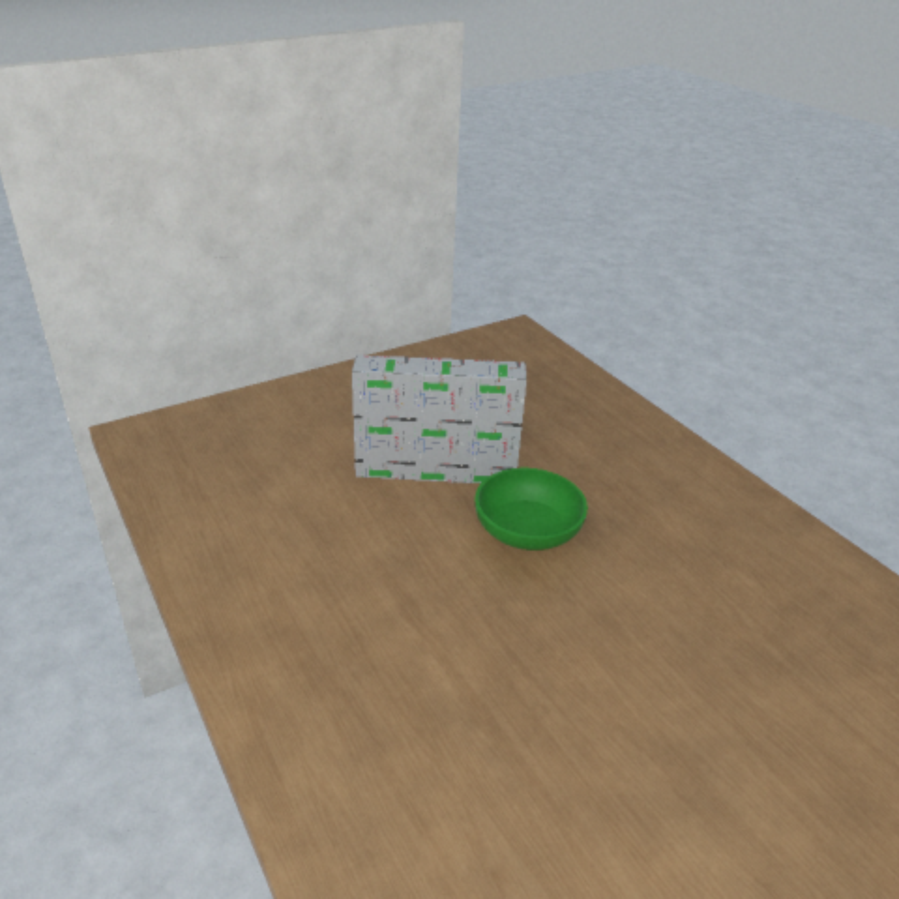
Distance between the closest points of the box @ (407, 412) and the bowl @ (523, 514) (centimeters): 1.1 cm
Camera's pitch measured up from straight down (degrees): 54 degrees
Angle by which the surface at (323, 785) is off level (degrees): 0 degrees
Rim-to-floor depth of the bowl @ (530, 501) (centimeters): 2.9 cm
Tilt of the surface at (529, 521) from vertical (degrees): 90 degrees
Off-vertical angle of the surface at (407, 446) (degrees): 0 degrees
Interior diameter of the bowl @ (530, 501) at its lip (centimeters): 10.7 cm
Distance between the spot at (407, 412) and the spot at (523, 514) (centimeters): 16.3 cm
